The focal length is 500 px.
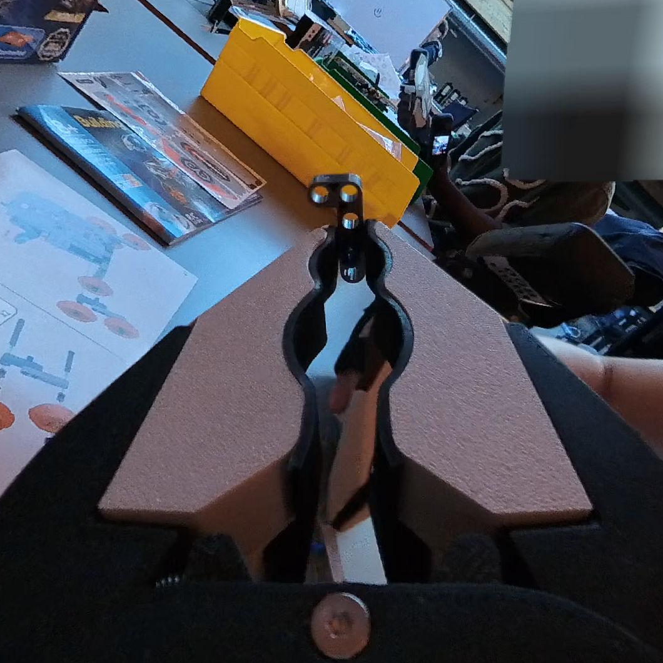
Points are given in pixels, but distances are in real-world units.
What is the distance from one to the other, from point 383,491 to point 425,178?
859 millimetres

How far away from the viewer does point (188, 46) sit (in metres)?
0.702

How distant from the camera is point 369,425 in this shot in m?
0.256

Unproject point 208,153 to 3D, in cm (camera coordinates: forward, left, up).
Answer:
(47.3, 11.7, 17.4)

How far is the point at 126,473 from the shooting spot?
0.241 feet

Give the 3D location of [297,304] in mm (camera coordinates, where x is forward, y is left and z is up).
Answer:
(102, 7, 6)

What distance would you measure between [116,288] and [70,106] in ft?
0.625

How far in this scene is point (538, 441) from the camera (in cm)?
7.4

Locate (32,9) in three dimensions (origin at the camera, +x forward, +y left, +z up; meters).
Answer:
(0.317, 0.195, 0.212)

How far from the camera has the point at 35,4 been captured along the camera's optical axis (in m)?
0.313

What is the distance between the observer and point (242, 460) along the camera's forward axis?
0.074 m

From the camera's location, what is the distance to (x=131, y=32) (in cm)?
57.9

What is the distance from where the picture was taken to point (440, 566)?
6.1cm

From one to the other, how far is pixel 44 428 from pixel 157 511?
0.142m

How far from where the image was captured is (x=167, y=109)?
1.592ft
